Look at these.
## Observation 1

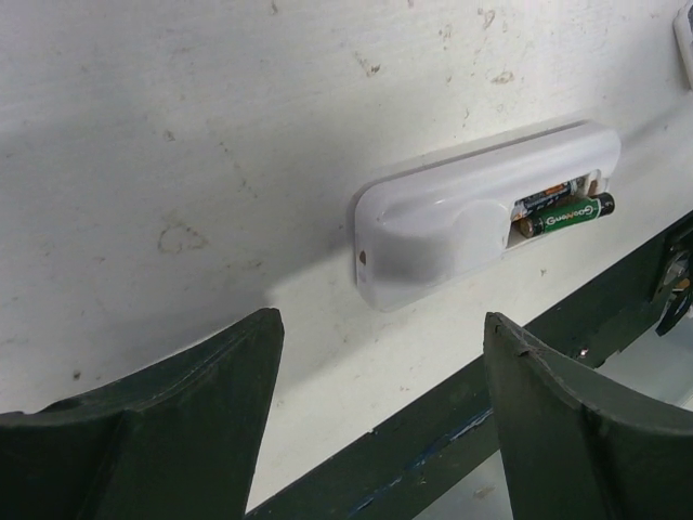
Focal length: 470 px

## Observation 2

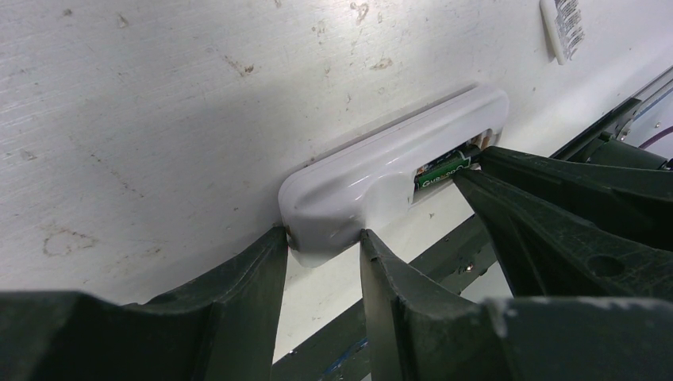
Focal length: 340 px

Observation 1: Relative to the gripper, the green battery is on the right.
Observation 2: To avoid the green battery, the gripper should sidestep left.
